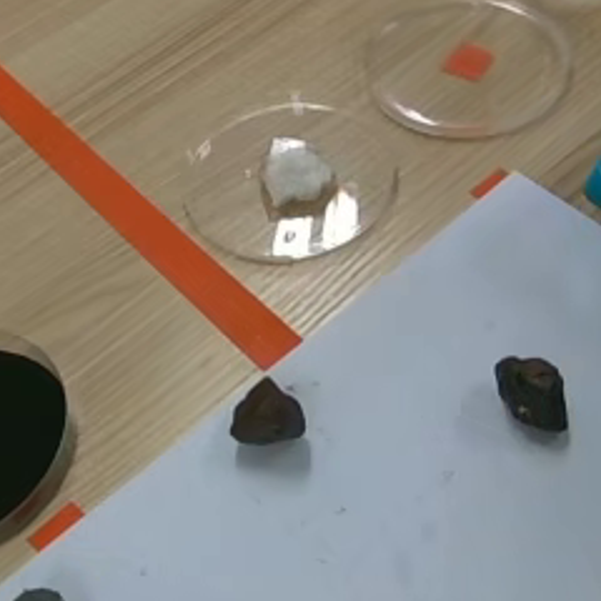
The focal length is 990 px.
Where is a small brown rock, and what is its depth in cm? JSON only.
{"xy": [529, 384], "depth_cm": 32.1}
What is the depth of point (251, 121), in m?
0.449
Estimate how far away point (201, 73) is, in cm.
47.6
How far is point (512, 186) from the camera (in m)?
0.401
